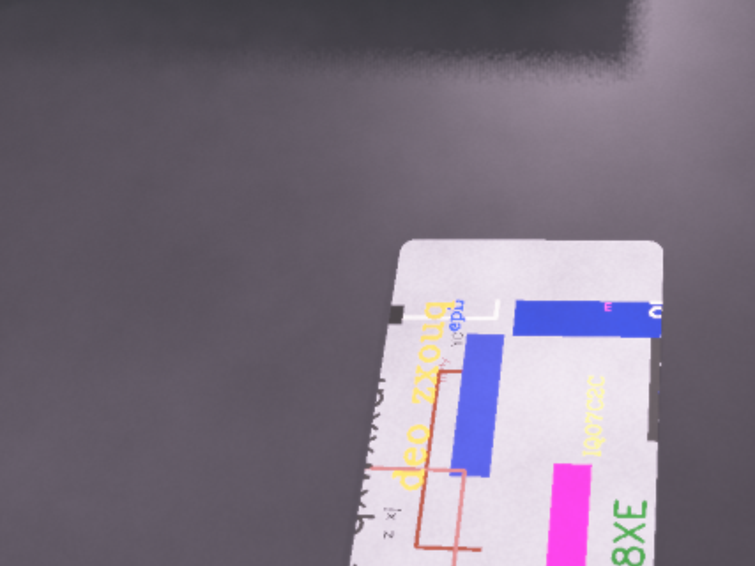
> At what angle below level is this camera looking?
51°
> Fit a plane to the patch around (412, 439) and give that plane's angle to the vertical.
90°
